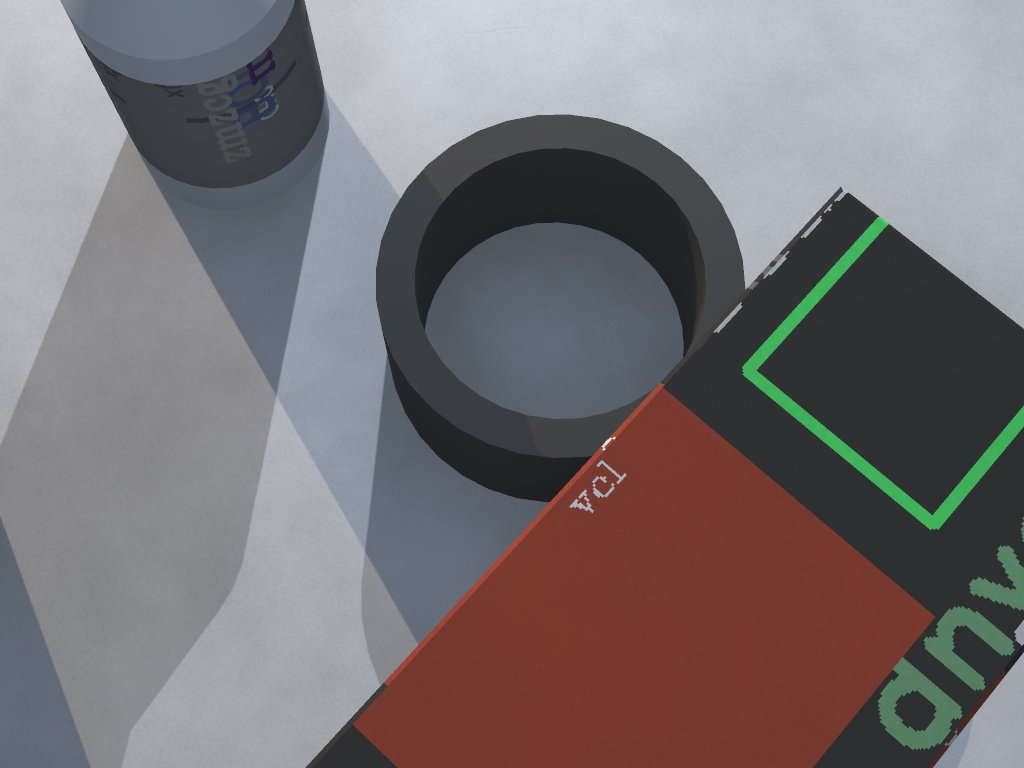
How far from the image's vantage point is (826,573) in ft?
0.63

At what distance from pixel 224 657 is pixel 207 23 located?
16.7cm

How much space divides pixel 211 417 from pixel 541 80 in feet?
0.48

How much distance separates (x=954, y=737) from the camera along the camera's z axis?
0.612 feet

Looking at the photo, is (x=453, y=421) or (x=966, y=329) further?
(x=453, y=421)

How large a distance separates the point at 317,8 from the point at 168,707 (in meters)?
0.22

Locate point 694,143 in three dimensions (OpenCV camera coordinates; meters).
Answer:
(0.056, -0.074, 0.439)

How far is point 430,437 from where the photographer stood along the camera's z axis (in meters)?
0.40

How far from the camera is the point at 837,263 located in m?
0.21

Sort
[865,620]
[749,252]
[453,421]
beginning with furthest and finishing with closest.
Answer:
[749,252]
[453,421]
[865,620]

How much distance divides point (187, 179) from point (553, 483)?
0.14 m

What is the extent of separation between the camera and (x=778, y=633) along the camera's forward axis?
19.0cm

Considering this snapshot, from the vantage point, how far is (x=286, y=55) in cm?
37.7

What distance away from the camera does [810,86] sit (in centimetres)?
44.6

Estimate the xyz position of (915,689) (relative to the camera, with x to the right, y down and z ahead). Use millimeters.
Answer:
(53, 40, 188)

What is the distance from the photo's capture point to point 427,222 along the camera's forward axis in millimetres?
378

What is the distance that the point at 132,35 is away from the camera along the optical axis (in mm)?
346

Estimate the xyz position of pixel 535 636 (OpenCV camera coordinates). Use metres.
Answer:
(0.003, 0.033, 0.190)

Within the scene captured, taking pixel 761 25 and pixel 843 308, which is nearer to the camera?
pixel 843 308

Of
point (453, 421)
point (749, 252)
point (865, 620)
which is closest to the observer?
point (865, 620)

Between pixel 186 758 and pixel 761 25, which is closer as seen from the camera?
pixel 186 758

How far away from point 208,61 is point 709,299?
0.459 feet

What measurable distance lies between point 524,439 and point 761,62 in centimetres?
16.3
